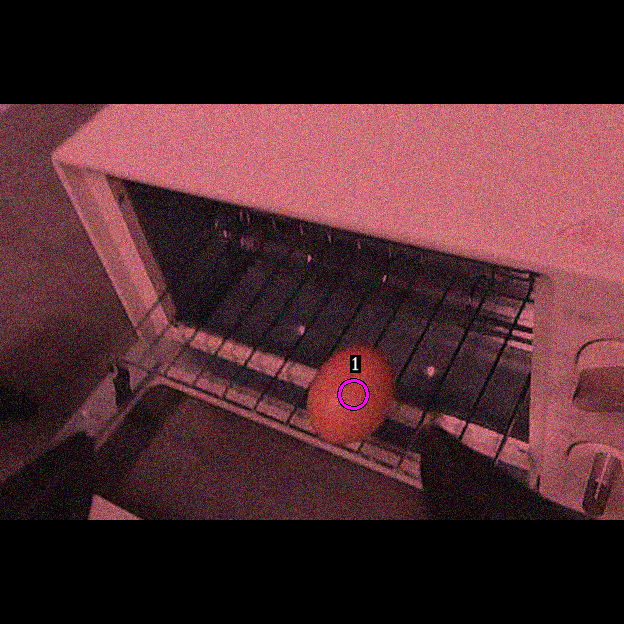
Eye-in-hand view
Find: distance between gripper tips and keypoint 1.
30.4 centimeters.
